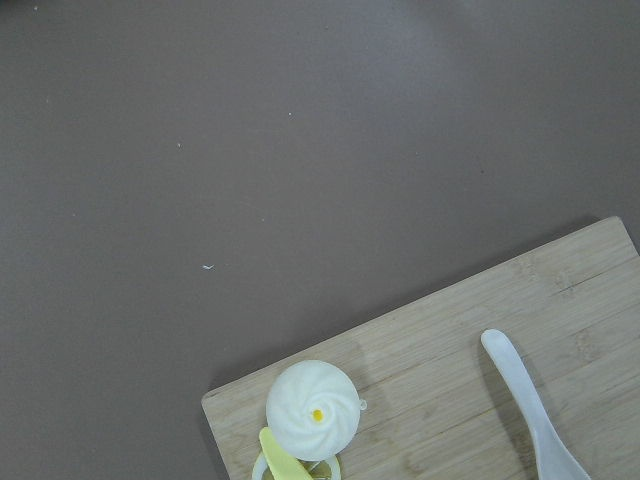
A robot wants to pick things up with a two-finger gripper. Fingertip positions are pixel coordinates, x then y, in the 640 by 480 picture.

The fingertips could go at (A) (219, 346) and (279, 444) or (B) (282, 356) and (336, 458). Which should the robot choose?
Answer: B

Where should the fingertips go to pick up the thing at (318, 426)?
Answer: [[252, 422], [372, 390]]

